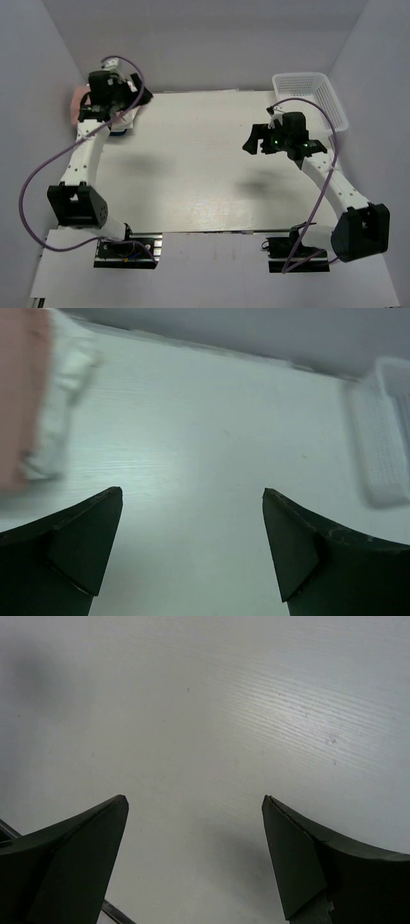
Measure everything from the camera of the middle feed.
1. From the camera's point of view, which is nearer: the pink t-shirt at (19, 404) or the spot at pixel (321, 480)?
The pink t-shirt at (19, 404)
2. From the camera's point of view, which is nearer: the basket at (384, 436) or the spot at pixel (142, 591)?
The spot at pixel (142, 591)
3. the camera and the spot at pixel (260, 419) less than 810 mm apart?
Yes
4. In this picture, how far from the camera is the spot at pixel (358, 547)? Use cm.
6.2 cm
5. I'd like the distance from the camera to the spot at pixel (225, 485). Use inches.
18.8 in
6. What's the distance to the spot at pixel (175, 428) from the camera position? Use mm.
456 mm
